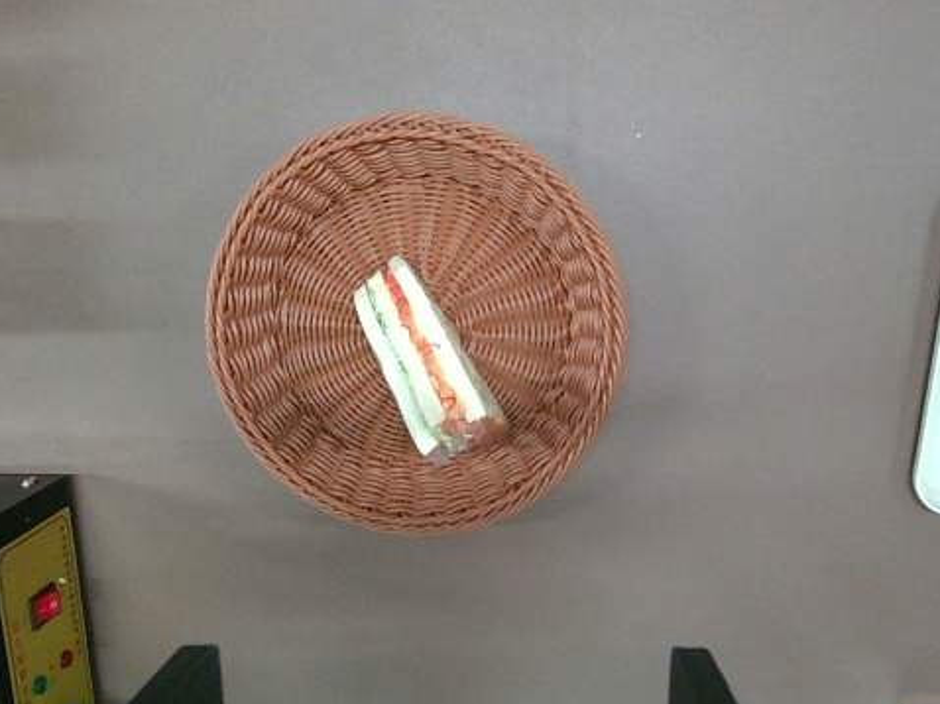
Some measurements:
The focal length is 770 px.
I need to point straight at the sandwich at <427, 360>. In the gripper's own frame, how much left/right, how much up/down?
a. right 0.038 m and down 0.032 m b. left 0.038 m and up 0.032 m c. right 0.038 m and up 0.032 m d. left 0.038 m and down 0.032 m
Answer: b
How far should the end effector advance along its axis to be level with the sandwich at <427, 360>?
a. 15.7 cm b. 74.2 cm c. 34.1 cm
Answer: c
